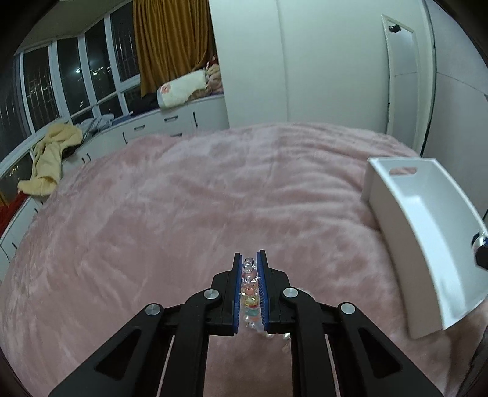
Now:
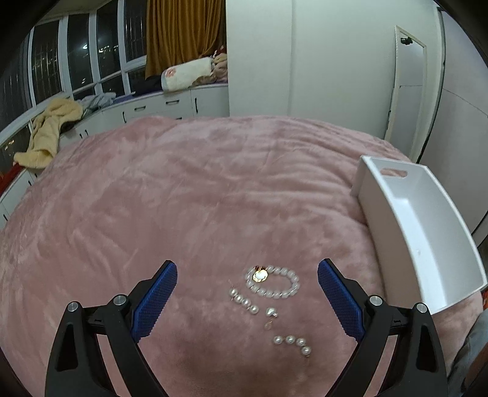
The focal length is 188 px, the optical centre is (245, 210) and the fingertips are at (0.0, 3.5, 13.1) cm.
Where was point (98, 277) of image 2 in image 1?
[109, 309]
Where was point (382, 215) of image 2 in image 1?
[395, 220]
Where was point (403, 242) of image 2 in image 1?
[416, 244]
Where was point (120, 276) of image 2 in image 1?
[131, 307]
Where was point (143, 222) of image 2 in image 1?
[150, 250]
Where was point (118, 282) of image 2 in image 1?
[129, 313]
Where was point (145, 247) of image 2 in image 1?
[154, 276]
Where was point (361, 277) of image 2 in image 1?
[379, 289]
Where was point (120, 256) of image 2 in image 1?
[129, 288]
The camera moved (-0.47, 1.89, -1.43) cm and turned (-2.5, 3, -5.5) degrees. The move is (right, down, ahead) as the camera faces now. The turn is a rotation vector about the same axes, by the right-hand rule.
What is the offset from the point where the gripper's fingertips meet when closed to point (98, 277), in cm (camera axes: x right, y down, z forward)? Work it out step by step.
Same point in image 1: (109, 309)
Lens distortion: too large to triangulate
Depth by eye ≈ 21.0 cm
Right of the camera ≈ -22.9 cm
Down from the camera ≈ 10.3 cm
From the fingertips = (right, down, depth) − fingertips = (-22.9, 10.3, 21.0) − (0.0, 3.5, 13.1) = (-22.9, 6.8, 7.9) cm
If I closed now, would that point be between the fingertips? no
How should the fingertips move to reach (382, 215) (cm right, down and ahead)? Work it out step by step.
Same point in image 1: (395, 220)
Lens distortion: too large to triangulate
Depth by eye ≈ 23.2 cm
Right of the camera ≈ 21.0 cm
Down from the camera ≈ 0.7 cm
From the fingertips = (right, down, depth) − fingertips = (21.0, 0.7, 23.2) − (0.0, 3.5, 13.1) = (21.0, -2.8, 10.1) cm
If I closed now, would that point be between the fingertips? no
